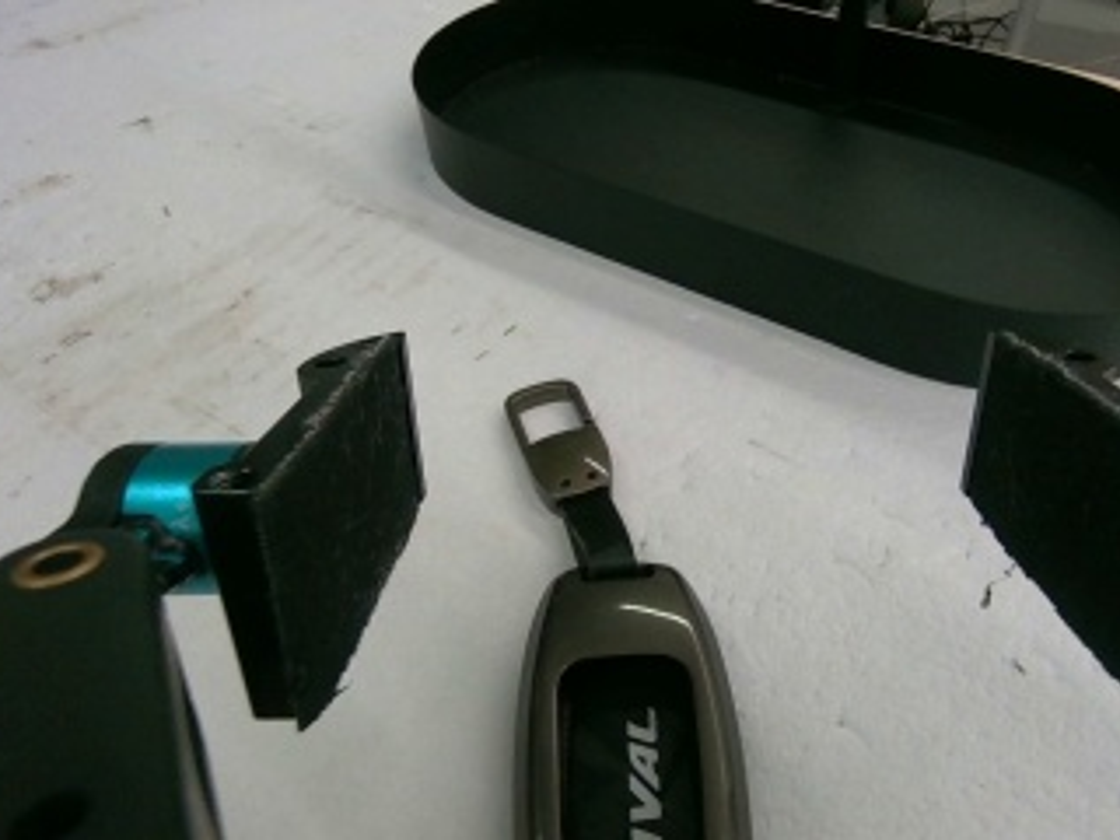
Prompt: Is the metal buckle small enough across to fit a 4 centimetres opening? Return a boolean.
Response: true

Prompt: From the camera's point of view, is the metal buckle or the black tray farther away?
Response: the black tray

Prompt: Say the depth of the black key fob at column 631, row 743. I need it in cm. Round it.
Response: 14 centimetres

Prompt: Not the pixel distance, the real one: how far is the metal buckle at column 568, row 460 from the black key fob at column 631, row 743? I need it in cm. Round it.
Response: 7 centimetres

